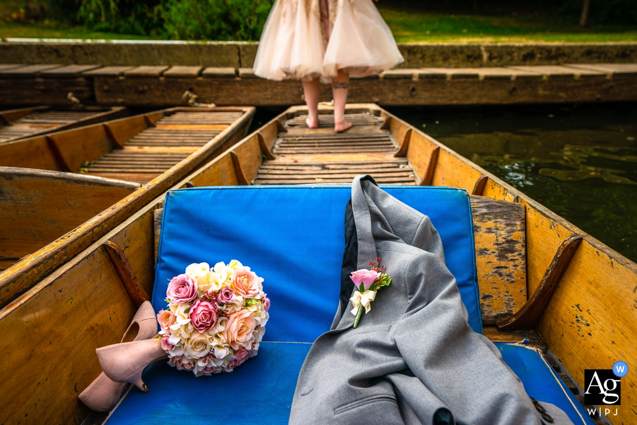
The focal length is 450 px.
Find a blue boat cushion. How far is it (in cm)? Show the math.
Position in the image: (297, 244)
Endpoints: (160, 241), (473, 249)
Span in pixels = sqrt((473 - 160)**2 + (249 - 241)**2) = 313 px
Actual span ~ 75.3 cm
Distance = focal length * actual span / span in pixels = 450 * 75.3 / 313 = 108.3 cm
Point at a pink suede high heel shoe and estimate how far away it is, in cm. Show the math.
Position in the image: (105, 385)
Endpoints: (92, 410), (152, 306)
Span in pixels = sqrt((152 - 92)**2 + (410 - 306)**2) = 120 px
Actual span ~ 22.7 cm
Distance = focal length * actual span / span in pixels = 450 * 22.7 / 120 = 85.1 cm
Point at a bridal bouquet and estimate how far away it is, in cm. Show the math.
Position in the image: (213, 317)
Endpoints: (178, 368), (249, 267)
Span in pixels = sqrt((249 - 178)**2 + (368 - 267)**2) = 123 px
Actual span ~ 23.8 cm
Distance = focal length * actual span / span in pixels = 450 * 23.8 / 123 = 87.1 cm
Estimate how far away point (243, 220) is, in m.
1.10
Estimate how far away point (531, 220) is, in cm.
110.4
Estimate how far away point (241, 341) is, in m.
0.86
